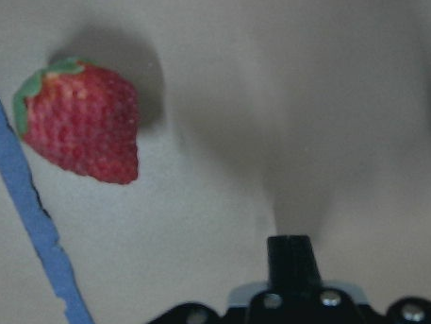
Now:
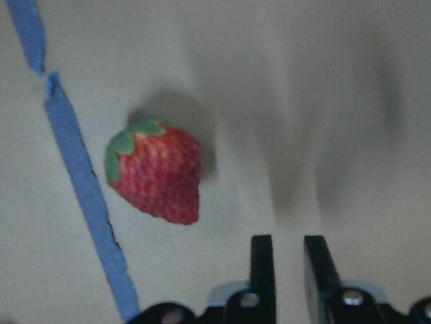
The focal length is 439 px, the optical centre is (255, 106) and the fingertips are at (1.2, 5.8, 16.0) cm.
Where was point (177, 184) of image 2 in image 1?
[102, 131]
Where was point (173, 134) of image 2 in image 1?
[94, 72]
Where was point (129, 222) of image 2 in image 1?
[56, 185]
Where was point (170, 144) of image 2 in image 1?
[89, 83]
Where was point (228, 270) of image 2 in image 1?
[182, 240]
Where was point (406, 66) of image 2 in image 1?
out of view
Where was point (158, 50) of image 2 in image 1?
out of view
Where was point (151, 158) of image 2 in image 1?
[65, 100]
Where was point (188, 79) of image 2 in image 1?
[121, 13]
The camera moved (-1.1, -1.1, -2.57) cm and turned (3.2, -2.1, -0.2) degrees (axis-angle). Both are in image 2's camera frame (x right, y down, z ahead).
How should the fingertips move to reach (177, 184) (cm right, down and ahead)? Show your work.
Same point in image 1: (102, 131)
Lens distortion: small
With the camera's turn undone = (102, 131) rotated by (-3.2, 2.1, 0.2) degrees = (119, 155)
Parallax in x = 119 − 177 = -58 px
Pixels from centre = 119 − 255 = -136 px
Depth = (focal length × move right − pixels from centre × move ahead) / parallax = (439 × (-1.1) − (-136) × (-2.57)) / (-58) = (-482.9 − 349.52) / (-58) = -832.42 / (-58) = 14.4 cm
Right of the camera = (x − centre x) × depth / focal length = (177 − 255) × 14.4 / 439 = -2.6 cm
Down from the camera = (y − centre y) × depth / focal length = (184 − 106) × 14.4 / 439 = 2.6 cm
Offset = (right, down, depth) − fingertips = (-2.6, 2.6, 14.4) − (1.2, 5.8, 16.0) = (-3.8, -3.2, -1.6) cm
Would the fingertips close on that exact spot? no
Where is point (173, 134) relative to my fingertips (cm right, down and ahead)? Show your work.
Same point in image 1: (94, 72)
Lens distortion: small
With the camera's turn undone = (94, 72) rotated by (-3.2, 2.1, 0.2) degrees = (113, 96)
Parallax in x = 113 − 173 = -60 px
Pixels from centre = 113 − 255 = -142 px
Depth = (focal length × move right − pixels from centre × move ahead) / parallax = (439 × (-1.1) − (-142) × (-2.57)) / (-60) = (-482.9 − 364.94) / (-60) = -847.84 / (-60) = 14.1 cm
Right of the camera = (x − centre x) × depth / focal length = (173 − 255) × 14.1 / 439 = -2.6 cm
Down from the camera = (y − centre y) × depth / focal length = (134 − 106) × 14.1 / 439 = 0.9 cm
Offset = (right, down, depth) − fingertips = (-2.6, 0.9, 14.1) − (1.2, 5.8, 16.0) = (-3.8, -4.9, -1.9) cm
Would the fingertips close on that exact spot? no
